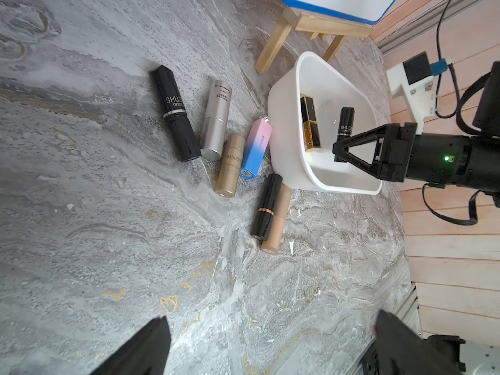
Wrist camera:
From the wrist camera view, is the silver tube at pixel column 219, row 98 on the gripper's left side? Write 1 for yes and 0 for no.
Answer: 1
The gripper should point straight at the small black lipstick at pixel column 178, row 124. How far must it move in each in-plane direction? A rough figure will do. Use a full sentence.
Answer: The end effector points straight at the small black lipstick at pixel column 178, row 124 after shifting 8 centimeters left and 6 centimeters up.
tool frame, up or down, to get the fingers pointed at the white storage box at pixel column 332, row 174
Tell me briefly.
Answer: Shift down.
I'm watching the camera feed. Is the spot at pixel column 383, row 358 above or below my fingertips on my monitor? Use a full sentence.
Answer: The spot at pixel column 383, row 358 appears below the fingertips in the camera image.
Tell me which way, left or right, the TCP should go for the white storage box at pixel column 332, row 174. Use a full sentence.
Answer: With respect to the fingers, the white storage box at pixel column 332, row 174 is located on the right.
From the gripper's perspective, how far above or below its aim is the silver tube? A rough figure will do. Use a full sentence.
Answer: Relative to where the jaws point in the wrist view, the silver tube is 7 centimeters up.
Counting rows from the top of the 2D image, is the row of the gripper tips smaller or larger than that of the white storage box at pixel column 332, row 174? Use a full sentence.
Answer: The row number is larger for the gripper tips.
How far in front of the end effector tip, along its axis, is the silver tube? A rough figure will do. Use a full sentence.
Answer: Measured along the approach axis, the fingertips are short of the silver tube by 18 centimeters.
